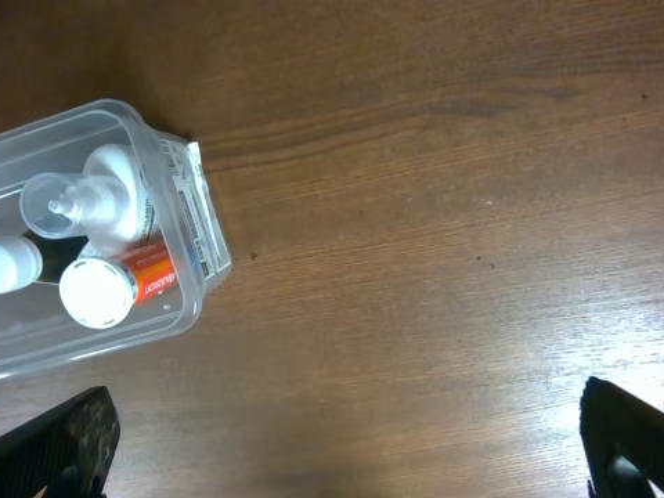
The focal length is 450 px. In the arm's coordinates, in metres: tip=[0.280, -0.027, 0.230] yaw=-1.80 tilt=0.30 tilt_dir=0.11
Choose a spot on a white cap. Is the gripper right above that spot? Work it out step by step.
White cap: at (4, 262)
Spot straight below the gripper: (366, 249)
Error right in the picture ≈ -0.189 m
Error up in the picture ≈ 0.006 m (measured parallel to the ground, though from here the point appears below the landing spot)
Picture right, in the arm's axes = (cos(yaw), sin(yaw)) = (cos(-1.80), sin(-1.80)) = (-0.227, -0.974)
Picture up, in the arm's axes = (-sin(yaw), cos(yaw)) = (0.974, -0.227)
Move = error right * picture right + error up * picture up = -0.189 * (-0.227, -0.974) + 0.006 * (0.974, -0.227) = (0.049, 0.183) m
Target = tip + move = (0.280, -0.027) + (0.049, 0.183) = (0.329, 0.156) m
Distance to move = sqrt(0.049^2 + 0.183^2) = 0.189 m
Lined up (within 0.02 m)? 0.189 >= 0.02, so no
